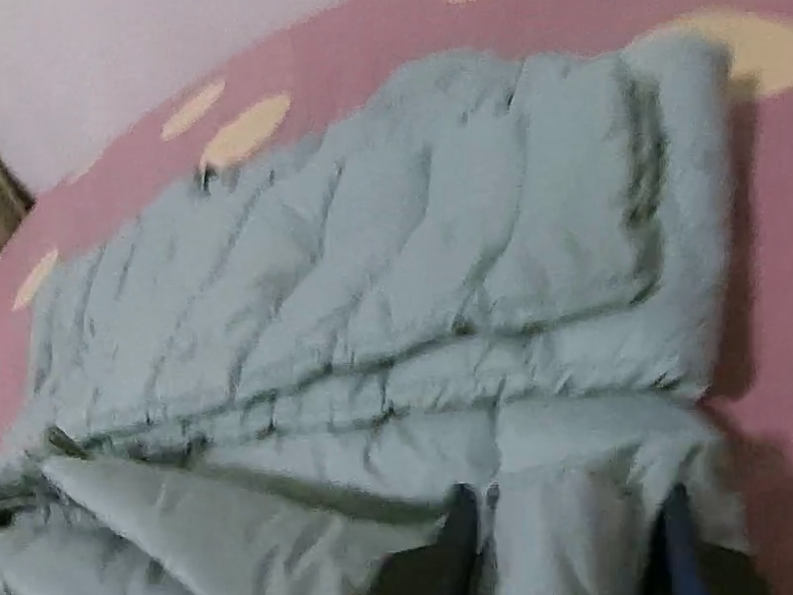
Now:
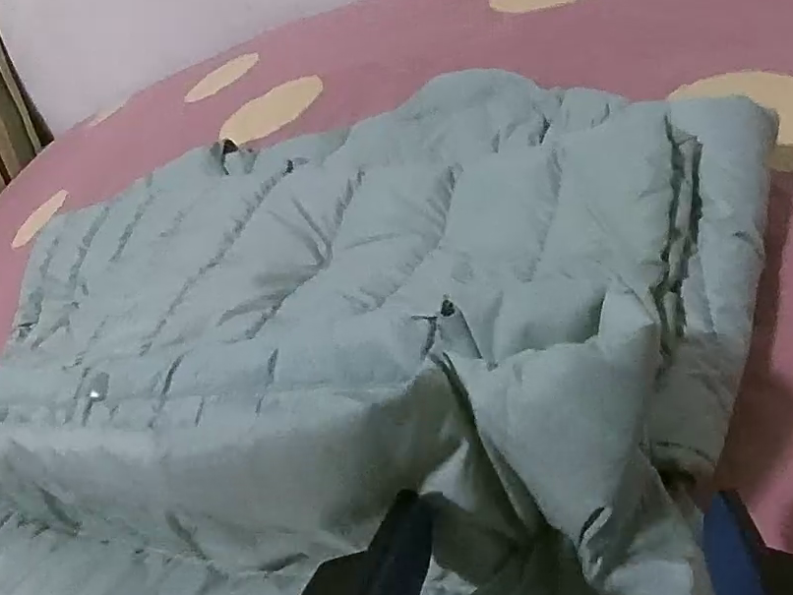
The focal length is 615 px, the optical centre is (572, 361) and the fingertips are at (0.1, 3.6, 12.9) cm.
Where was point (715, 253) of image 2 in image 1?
[685, 180]
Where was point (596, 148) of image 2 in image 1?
[558, 106]
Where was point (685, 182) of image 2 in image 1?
[645, 123]
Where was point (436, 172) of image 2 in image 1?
[412, 153]
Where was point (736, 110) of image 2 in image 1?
[688, 50]
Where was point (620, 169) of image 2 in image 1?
[582, 121]
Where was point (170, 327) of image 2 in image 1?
[179, 346]
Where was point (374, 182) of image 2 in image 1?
[354, 173]
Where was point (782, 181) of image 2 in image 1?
[743, 109]
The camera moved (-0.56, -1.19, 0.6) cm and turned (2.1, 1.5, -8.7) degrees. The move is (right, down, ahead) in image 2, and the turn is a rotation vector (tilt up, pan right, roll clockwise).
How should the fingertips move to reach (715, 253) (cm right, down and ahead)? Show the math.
Match in image 1: (685, 180)
Lens distortion: too large to triangulate
Depth ≈ 19.3 cm
Right of the camera ≈ 4.6 cm
Down from the camera ≈ -3.5 cm
From the fingertips = (right, down, depth) - fingertips = (4.6, -3.5, 19.3) - (0.1, 3.6, 12.9) = (4.5, -7.1, 6.4) cm
Between the fingers? no
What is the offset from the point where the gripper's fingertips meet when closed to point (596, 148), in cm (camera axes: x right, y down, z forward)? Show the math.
Match in image 1: (558, 106)
Lens distortion: too large to triangulate
Depth ≈ 21.5 cm
Right of the camera ≈ 0.9 cm
Down from the camera ≈ -7.8 cm
From the fingertips = (right, down, depth) - fingertips = (0.9, -7.8, 21.5) - (0.1, 3.6, 12.9) = (0.8, -11.4, 8.6) cm
Between the fingers? no
